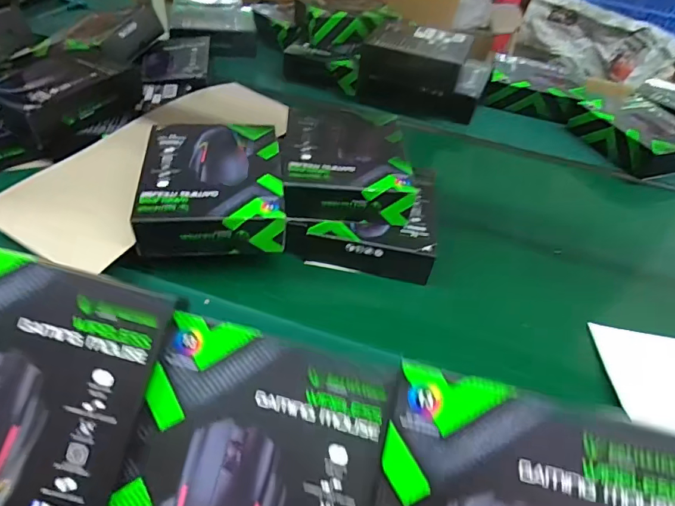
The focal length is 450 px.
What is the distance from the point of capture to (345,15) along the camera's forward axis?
89.6 centimetres

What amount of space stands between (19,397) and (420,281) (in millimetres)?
426

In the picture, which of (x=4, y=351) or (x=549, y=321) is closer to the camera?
(x=4, y=351)

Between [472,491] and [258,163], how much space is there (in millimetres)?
404

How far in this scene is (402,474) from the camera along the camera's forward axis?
25.8cm

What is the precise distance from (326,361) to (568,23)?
1.594 meters

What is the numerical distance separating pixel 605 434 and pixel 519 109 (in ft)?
2.555

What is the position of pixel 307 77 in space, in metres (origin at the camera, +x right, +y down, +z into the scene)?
(-0.062, -0.355, 0.913)

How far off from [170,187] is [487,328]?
84.9 cm

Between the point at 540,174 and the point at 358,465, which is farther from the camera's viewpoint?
the point at 540,174

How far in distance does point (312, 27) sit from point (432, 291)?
66.2 centimetres

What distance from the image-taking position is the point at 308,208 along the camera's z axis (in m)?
0.536

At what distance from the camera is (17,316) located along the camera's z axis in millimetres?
278

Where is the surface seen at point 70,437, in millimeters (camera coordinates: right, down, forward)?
(-164, 113, 271)

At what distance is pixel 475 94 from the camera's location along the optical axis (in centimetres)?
82.6

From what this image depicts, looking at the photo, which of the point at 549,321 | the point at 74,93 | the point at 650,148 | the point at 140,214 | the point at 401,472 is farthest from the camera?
the point at 549,321

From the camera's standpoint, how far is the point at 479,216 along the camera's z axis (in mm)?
1065

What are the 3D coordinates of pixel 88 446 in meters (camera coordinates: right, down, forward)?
(-0.153, 0.119, 0.272)

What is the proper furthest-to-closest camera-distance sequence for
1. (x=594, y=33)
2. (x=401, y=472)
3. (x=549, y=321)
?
(x=594, y=33), (x=549, y=321), (x=401, y=472)

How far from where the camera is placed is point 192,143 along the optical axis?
0.542m

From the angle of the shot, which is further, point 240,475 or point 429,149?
point 429,149

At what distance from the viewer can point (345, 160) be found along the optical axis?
21.93 inches

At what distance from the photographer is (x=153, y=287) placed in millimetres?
498
